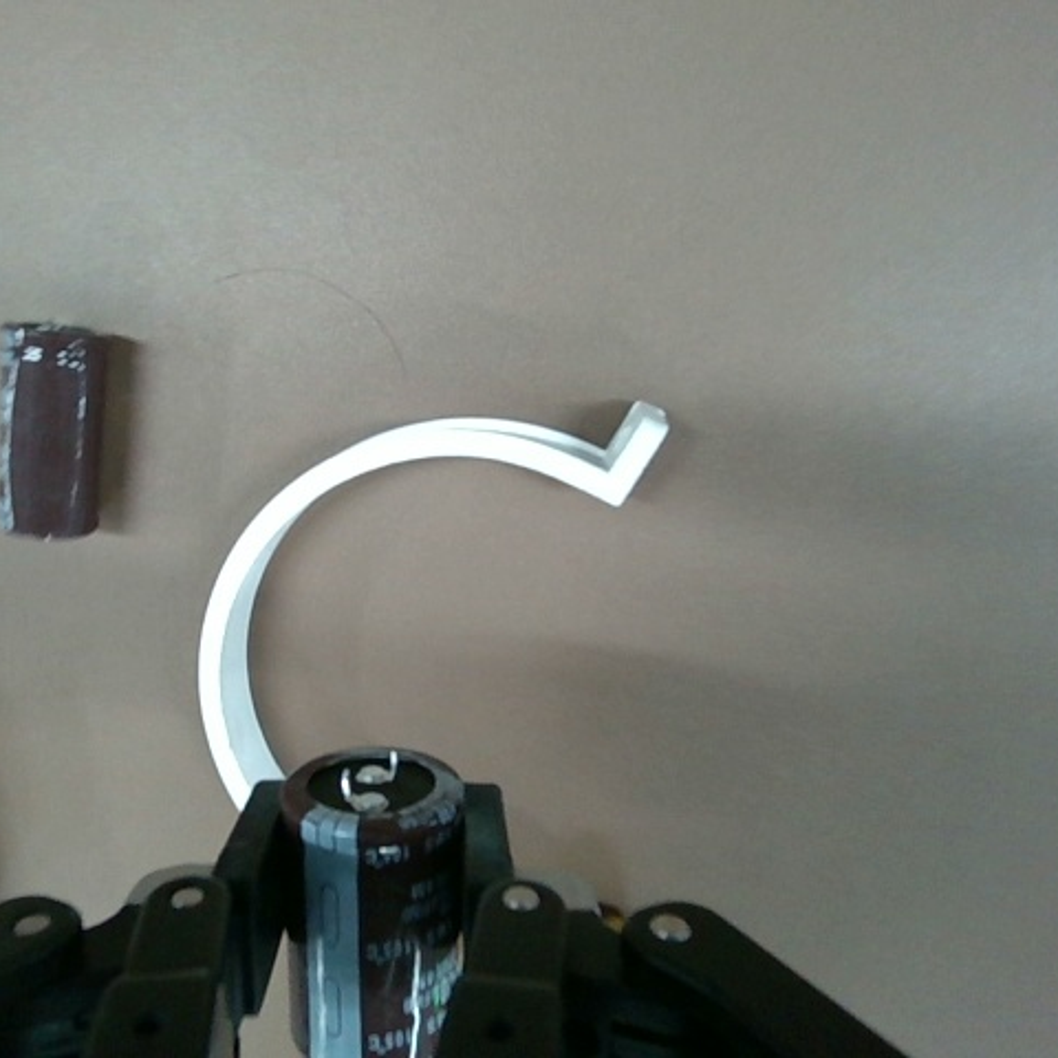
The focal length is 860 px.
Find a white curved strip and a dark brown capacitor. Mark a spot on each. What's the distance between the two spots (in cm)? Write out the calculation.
White curved strip: at (600, 472), depth ≈ 22.8 cm
Dark brown capacitor: at (51, 364), depth ≈ 24.3 cm
Offset in the image plane ≈ 15.7 cm
Depth offset = 24.3 − 22.8 = 1.5 cm
Distance = √(offset in the image plane² + depth offset²) = √(15.7² + 1.5²) = 15.8 cm
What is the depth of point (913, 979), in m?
0.279
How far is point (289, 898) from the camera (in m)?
0.145
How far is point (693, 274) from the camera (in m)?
0.238
